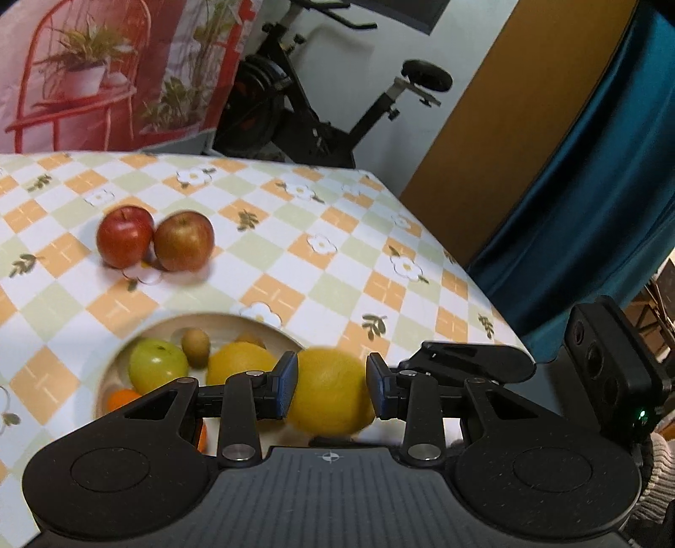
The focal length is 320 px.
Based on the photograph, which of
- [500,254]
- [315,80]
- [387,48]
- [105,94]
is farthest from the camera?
[315,80]

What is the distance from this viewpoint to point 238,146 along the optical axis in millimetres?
1369

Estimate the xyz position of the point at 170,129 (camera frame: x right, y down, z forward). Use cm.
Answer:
(-61.7, -59.8, 99.0)

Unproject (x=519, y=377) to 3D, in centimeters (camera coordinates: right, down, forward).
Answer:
(12.7, 6.1, 17.8)

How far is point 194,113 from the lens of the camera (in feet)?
3.436

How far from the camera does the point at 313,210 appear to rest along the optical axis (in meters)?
0.491

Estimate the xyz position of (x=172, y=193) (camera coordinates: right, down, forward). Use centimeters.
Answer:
(-22.2, -12.9, 39.0)

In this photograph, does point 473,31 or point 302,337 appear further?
point 473,31

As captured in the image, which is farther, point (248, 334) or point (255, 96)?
point (255, 96)

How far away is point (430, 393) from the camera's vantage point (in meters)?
0.088

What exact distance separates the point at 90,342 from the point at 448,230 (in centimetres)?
96.9

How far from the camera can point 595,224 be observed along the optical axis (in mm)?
494

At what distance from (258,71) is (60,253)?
1244mm

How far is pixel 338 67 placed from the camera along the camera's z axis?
1258 millimetres

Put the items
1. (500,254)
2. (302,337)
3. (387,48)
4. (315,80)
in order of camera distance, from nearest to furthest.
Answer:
(302,337), (500,254), (387,48), (315,80)

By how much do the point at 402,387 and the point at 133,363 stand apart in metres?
0.182

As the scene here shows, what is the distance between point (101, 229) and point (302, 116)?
1123mm

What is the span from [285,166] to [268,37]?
0.978m

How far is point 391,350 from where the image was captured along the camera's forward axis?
1.147ft

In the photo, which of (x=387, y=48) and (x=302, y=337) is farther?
(x=387, y=48)

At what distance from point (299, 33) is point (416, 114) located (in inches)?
28.88

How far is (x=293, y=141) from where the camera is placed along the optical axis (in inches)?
51.11

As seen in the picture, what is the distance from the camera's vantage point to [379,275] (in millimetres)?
439
